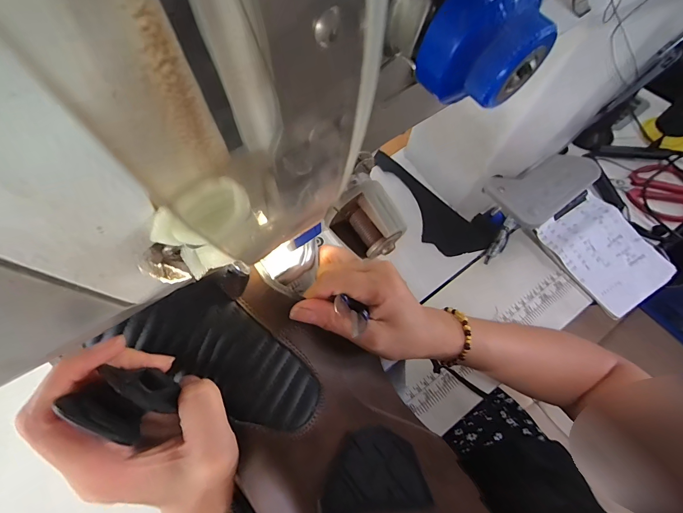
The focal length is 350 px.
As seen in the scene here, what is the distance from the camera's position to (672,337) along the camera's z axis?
136.2 cm

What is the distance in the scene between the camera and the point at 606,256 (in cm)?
42.1

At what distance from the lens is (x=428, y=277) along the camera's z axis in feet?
1.415

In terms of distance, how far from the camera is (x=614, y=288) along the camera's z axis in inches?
15.86

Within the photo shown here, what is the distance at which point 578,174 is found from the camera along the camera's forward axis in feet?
1.215

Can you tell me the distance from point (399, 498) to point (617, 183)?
0.510 meters

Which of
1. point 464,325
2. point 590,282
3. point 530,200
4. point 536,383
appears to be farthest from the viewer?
point 590,282

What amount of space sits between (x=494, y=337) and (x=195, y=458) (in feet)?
0.819

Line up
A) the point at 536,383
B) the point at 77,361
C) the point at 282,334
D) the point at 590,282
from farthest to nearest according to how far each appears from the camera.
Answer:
the point at 590,282 > the point at 536,383 > the point at 282,334 > the point at 77,361

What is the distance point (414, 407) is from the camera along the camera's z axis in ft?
1.214

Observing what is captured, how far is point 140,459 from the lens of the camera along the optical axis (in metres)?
0.160

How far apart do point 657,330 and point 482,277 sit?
4.859 feet

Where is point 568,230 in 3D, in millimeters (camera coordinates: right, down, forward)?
(284, -33, 435)

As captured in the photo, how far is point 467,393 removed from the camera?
0.368m

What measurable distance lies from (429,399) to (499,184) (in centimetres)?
24.0

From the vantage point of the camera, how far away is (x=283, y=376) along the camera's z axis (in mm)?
224

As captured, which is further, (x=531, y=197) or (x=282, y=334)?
(x=531, y=197)

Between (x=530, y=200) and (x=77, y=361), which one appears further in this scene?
(x=530, y=200)

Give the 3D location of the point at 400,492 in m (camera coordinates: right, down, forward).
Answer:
(0.032, 0.126, 0.185)

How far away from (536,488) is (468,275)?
29.7cm

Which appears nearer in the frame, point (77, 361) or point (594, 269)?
point (77, 361)

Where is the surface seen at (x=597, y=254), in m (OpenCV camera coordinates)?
(0.312, -0.002, 0.423)

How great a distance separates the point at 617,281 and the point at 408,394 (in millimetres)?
283
